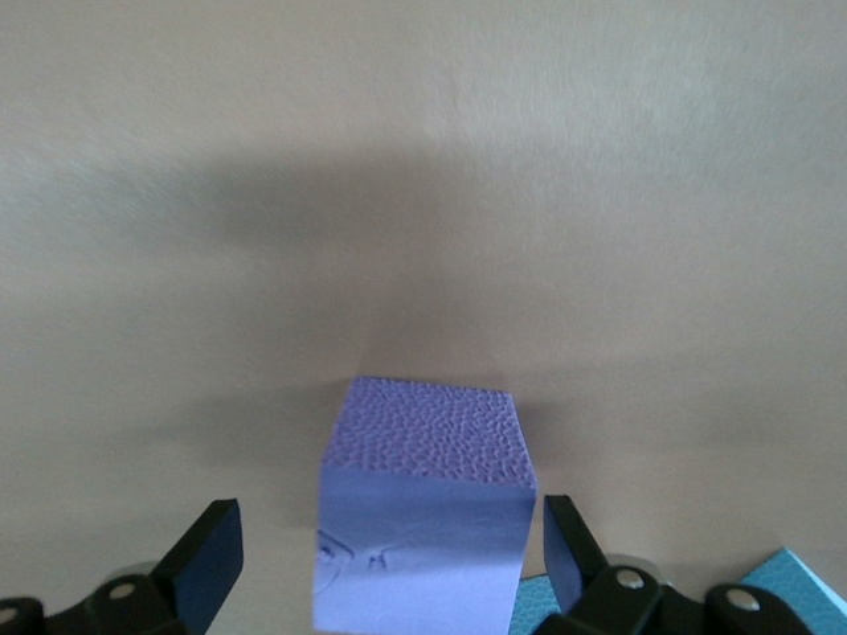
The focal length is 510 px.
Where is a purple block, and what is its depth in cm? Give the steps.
Pixel: (428, 479)
Endpoints: (319, 502), (530, 516)
Span in the image = sqrt((530 - 319)^2 + (516 - 502)^2) = 211 px
True span: about 5.6 cm
Distance = focal length * true span / span in the image = 510 * 5.6 / 211 = 13.5 cm
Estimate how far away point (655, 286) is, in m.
0.17
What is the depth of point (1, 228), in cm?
17.7
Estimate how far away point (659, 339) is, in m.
0.18
